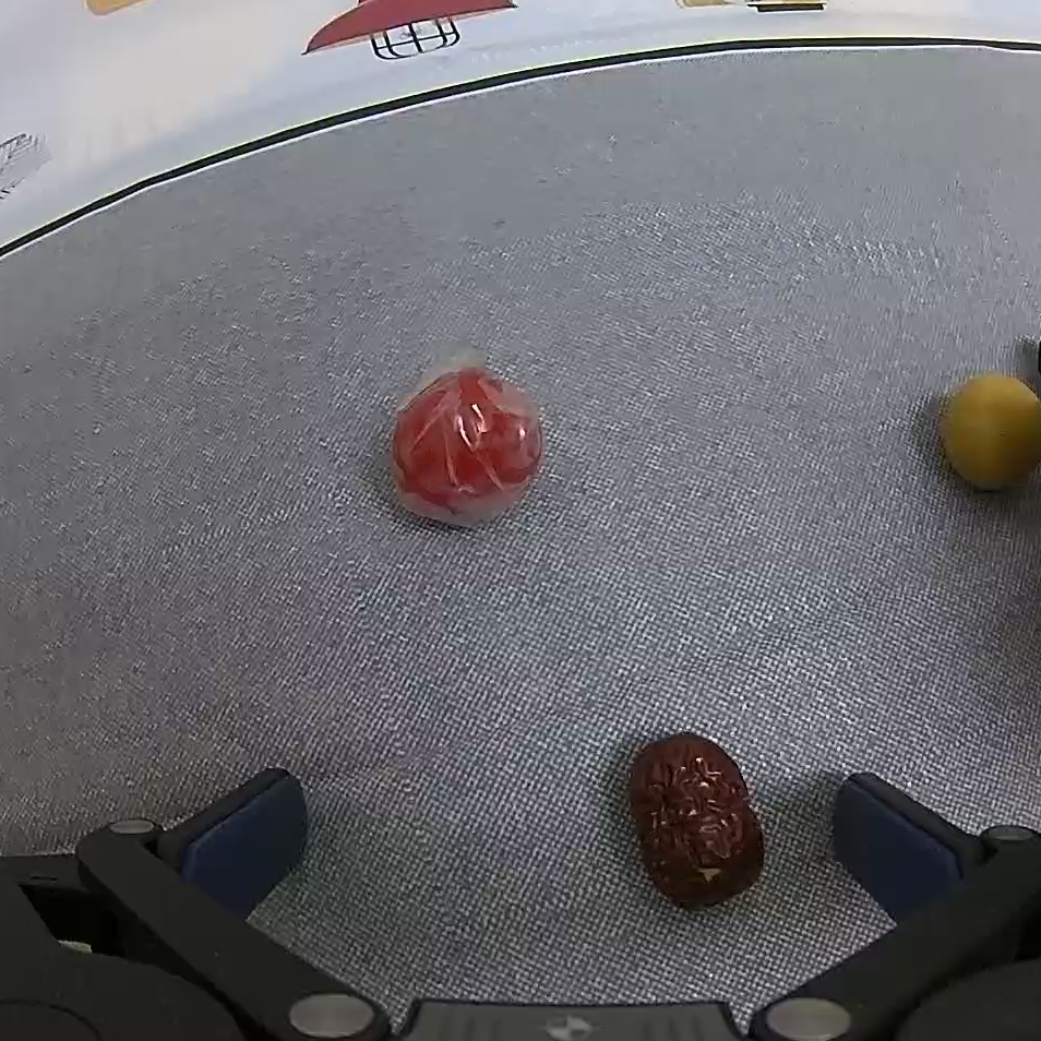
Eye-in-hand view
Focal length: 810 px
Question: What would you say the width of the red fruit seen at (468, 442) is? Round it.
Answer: 1 in

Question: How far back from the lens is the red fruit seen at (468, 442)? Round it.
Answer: 6 in

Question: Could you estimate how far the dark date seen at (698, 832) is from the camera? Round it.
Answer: 5 in

